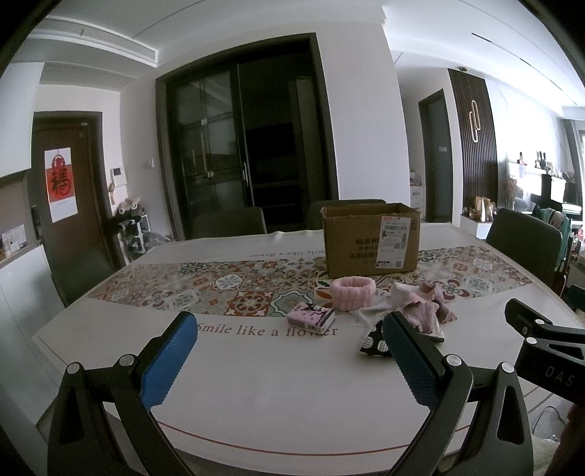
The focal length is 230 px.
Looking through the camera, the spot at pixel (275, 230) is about 202.3 centimeters away.
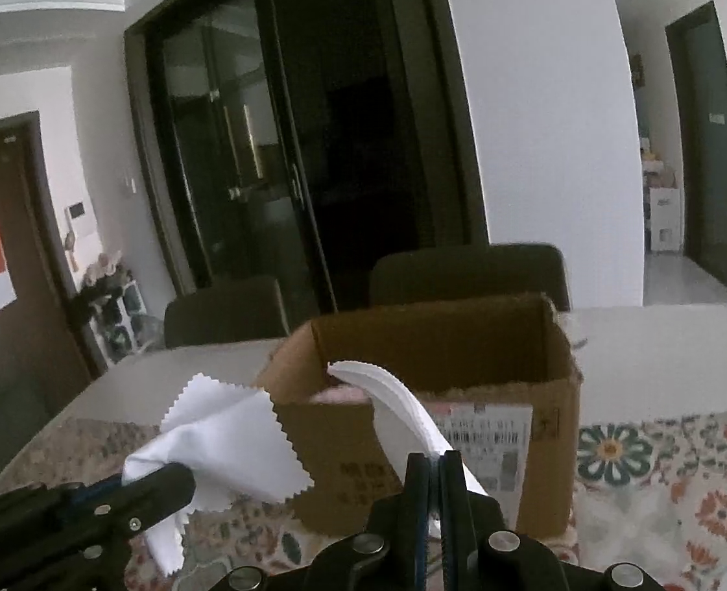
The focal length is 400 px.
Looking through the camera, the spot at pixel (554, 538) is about 24.4 centimeters away.
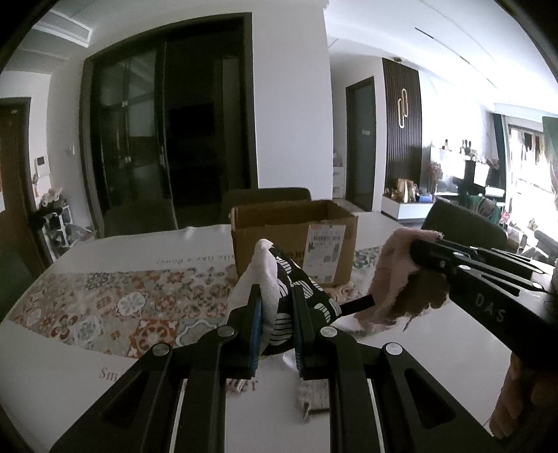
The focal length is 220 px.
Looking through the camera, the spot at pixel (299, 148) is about 150.7 centimeters away.
